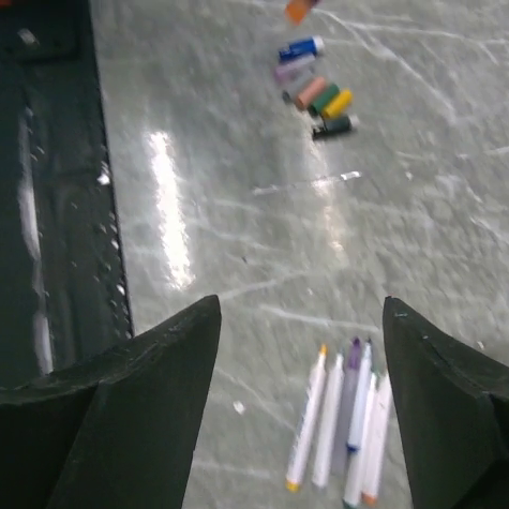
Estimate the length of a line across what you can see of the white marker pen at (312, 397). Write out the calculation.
Actual size: about 11.3 cm
Edges: (291, 491), (324, 345)
Size in the image = sqrt((324 - 291)^2 + (491 - 345)^2) = 150 px
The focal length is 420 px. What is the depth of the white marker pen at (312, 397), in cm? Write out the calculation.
Depth = focal length * actual size / size in the image = 420 * 11.3 / 150 = 31.6 cm
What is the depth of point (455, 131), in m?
0.387
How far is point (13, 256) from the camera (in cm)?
33.7
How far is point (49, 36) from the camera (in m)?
0.367
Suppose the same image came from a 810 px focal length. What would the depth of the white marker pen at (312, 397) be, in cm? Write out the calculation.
Depth = focal length * actual size / size in the image = 810 * 11.3 / 150 = 61.0 cm
